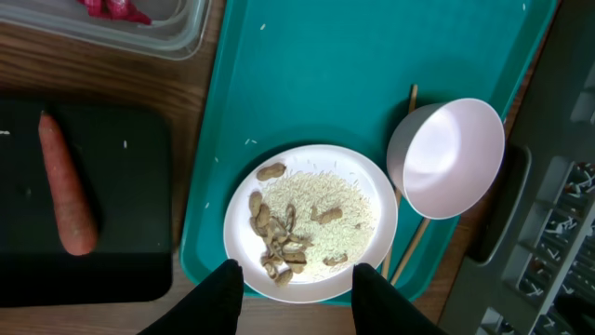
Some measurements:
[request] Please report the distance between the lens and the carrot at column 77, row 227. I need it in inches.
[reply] 10.4 inches
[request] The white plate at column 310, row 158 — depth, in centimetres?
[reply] 30.6 centimetres
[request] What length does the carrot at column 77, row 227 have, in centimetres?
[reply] 12.3 centimetres
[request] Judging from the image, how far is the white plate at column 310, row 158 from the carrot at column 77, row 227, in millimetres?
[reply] 221 millimetres
